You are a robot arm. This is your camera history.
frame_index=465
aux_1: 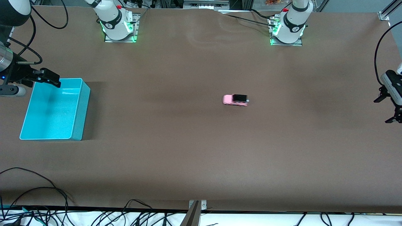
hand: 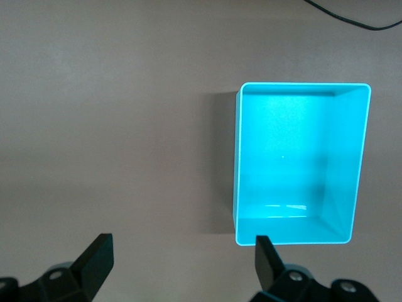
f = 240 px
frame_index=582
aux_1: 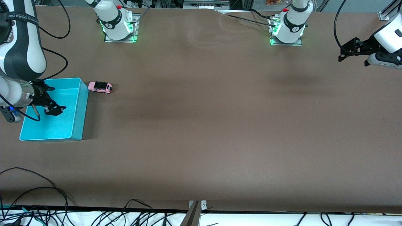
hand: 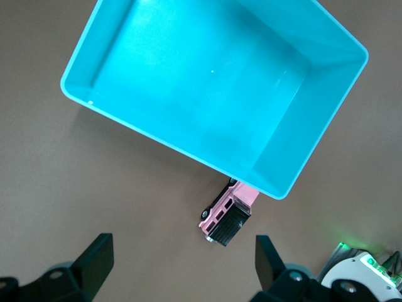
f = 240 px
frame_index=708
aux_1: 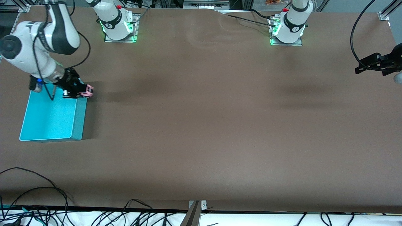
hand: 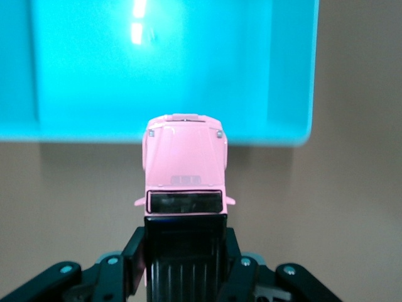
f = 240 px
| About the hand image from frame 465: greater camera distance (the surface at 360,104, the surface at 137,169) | the surface at 137,169 |
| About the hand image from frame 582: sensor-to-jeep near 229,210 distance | 401 millimetres |
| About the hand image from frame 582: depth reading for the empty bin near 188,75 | 368 millimetres |
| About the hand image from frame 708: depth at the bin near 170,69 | 302 millimetres |
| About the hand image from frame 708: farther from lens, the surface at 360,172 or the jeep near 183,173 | the surface at 360,172 |
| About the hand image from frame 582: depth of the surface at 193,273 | 464 millimetres |
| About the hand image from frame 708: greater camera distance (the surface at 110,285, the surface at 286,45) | the surface at 286,45 |
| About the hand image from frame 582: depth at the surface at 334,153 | 475 millimetres |
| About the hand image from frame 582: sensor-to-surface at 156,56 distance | 349 millimetres |
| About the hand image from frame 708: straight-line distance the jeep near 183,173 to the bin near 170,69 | 206 millimetres |
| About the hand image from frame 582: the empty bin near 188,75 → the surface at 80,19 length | 159 millimetres |
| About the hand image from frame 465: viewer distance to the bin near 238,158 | 464 millimetres |
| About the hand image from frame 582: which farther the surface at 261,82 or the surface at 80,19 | the surface at 261,82 |
